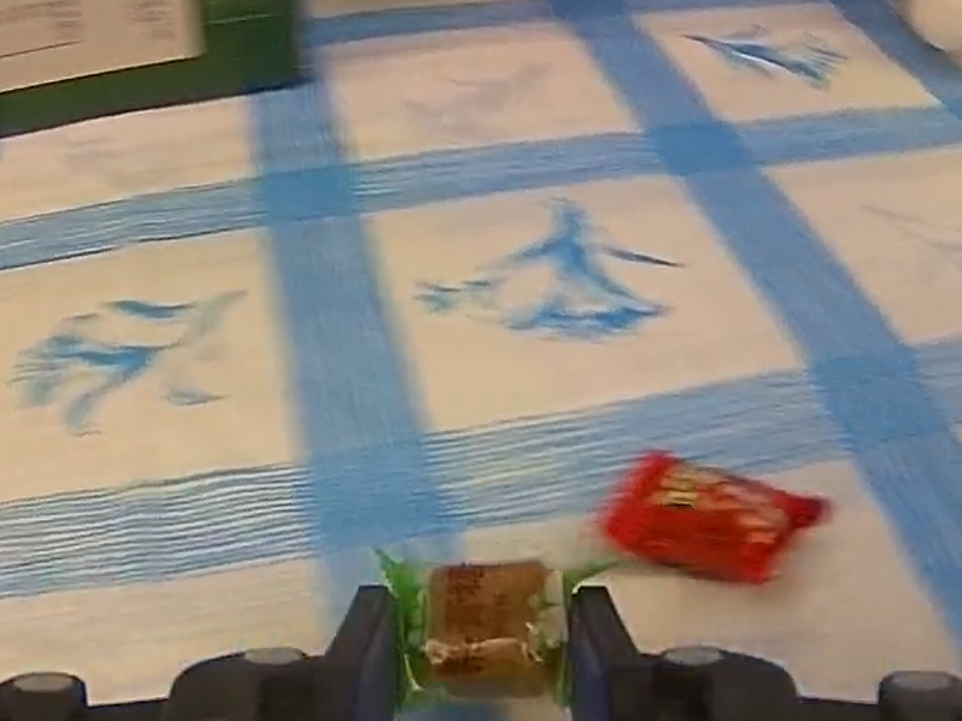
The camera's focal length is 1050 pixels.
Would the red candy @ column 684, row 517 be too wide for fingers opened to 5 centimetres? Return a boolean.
False
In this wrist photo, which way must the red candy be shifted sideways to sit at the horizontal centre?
Left.
